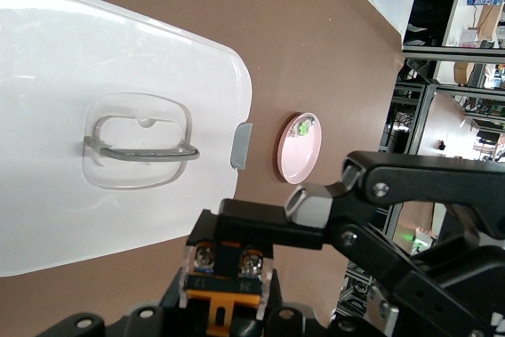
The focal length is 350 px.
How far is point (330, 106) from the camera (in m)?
0.986
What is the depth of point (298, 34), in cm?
77.7
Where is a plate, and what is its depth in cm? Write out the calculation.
Position in the image: (300, 140)
Endpoints: (290, 182), (307, 113)
Apparent size = √((307 − 290)² + (182 − 113)²) = 71 px
True size ≈ 18.2 cm
Distance = focal length × true size ÷ apparent size = 350 × 18.2 ÷ 71 = 89.7 cm
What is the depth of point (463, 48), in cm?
119.4
